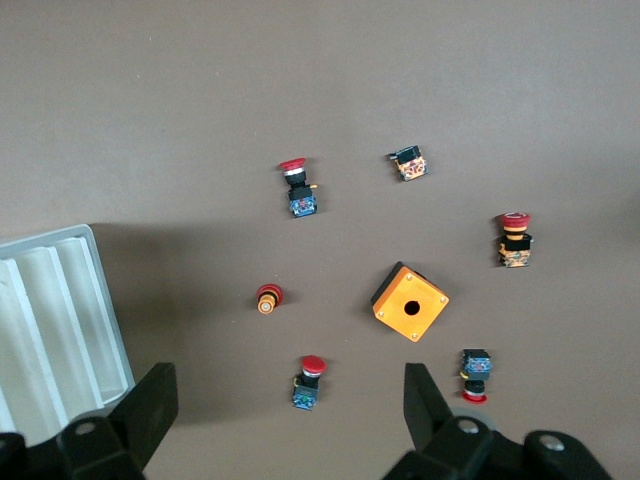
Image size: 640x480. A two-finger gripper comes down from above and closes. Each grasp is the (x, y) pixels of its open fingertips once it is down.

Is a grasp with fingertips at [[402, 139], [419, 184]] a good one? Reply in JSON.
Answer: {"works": true}

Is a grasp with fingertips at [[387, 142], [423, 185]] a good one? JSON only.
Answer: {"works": true}

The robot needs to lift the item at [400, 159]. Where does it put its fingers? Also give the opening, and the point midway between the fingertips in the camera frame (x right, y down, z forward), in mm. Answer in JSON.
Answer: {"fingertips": [[390, 172], [425, 152]], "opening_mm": 55, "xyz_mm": [118, -114, 540]}

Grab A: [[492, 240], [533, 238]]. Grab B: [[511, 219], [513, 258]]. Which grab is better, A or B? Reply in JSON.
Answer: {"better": "A", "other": "too_narrow"}

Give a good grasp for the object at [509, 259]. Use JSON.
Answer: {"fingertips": [[490, 240], [534, 237]]}

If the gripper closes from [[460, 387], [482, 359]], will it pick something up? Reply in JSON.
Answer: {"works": false, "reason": "too_narrow"}

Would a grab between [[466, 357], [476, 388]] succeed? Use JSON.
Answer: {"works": false, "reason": "too_narrow"}

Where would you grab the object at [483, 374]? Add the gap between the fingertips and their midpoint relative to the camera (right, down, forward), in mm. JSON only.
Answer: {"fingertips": [[446, 375], [497, 369]], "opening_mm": 81, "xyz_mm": [235, 202, 608]}

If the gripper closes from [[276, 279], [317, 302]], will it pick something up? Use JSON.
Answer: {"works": false, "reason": "misses"}

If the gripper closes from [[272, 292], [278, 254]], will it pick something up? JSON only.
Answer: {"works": false, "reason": "finger_hits_object"}

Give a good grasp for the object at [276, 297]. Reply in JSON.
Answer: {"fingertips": [[249, 286], [289, 309]]}

